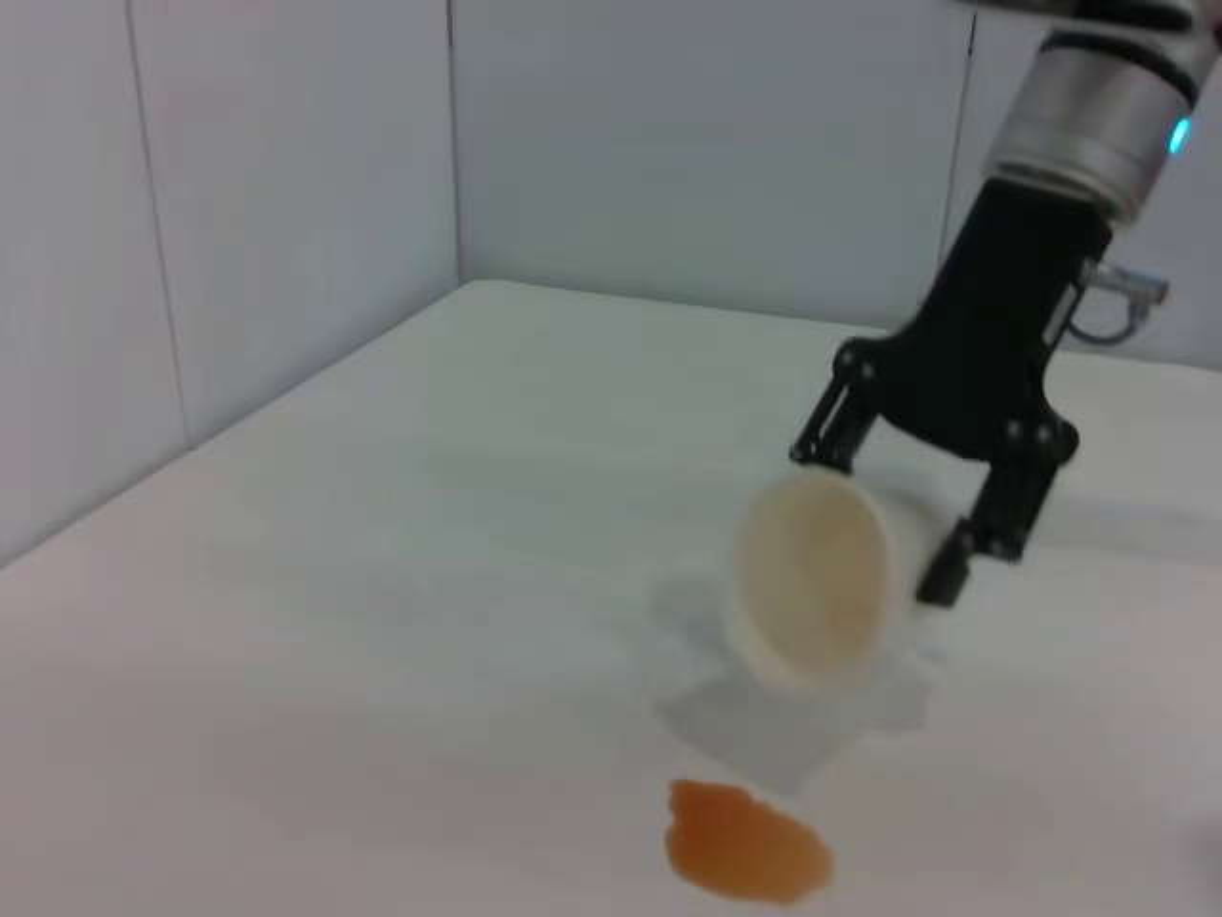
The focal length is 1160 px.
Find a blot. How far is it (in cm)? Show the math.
Pixel: (749, 843)
Edges: (668, 831), (832, 856)
Apparent size = √((832 − 668)² + (856 − 831)²) = 166 px
Actual size ≈ 5.5 cm
Depth = focal length × actual size / apparent size = 1160 × 5.5 / 166 = 38.4 cm
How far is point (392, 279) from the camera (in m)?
0.84
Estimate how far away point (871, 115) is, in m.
0.81
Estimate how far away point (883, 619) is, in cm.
40.0
